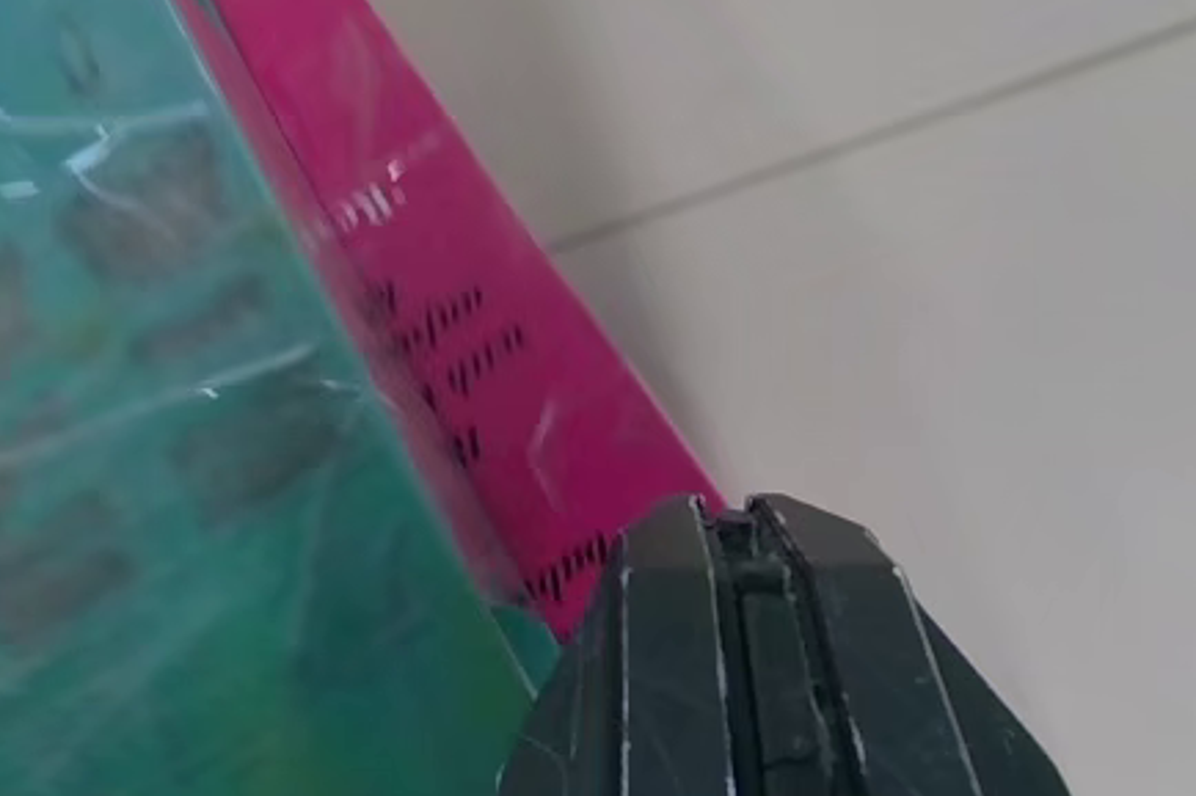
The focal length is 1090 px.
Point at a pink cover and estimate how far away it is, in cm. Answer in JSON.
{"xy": [563, 444], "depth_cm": 11.7}
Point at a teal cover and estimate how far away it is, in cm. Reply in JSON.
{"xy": [141, 692], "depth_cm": 10.3}
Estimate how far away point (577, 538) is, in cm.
11.2
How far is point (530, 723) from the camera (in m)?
0.07
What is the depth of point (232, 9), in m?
0.14
